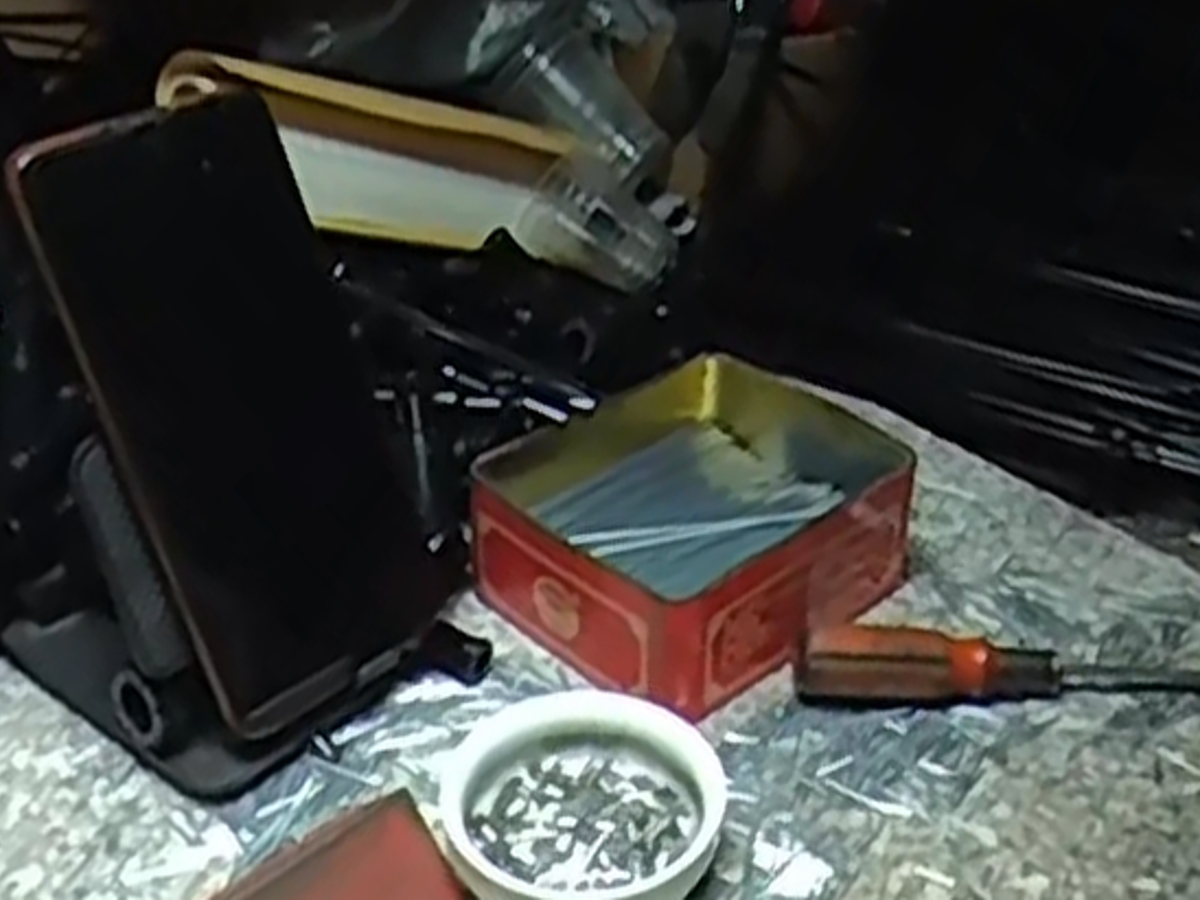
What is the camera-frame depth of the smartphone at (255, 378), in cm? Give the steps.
Edges: (114, 117), (338, 697)
Real size parallel to the image plane ≈ 16.9 cm
Size in the image = √((338 - 114)² + (697 - 117)²) = 622 px
Focal length ≈ 1570 px
Distance from the camera = focal length × real size / size in the image = 1570 × 16.9 / 622 = 42.7 cm
